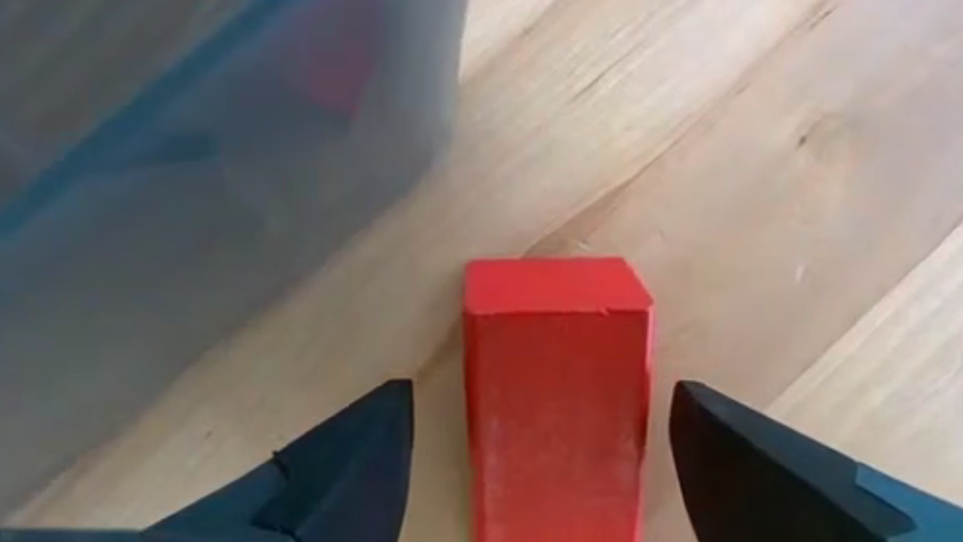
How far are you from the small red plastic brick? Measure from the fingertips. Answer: The gap is 0.6 cm.
